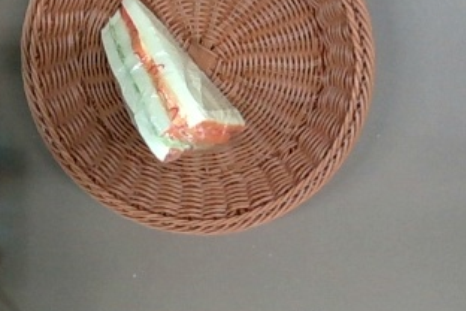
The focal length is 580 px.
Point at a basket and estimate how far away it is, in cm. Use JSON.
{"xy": [324, 129], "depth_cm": 49.7}
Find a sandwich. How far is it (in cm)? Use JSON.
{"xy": [168, 82], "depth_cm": 43.6}
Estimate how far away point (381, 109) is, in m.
0.526
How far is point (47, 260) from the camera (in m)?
0.601
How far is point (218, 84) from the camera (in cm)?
52.0
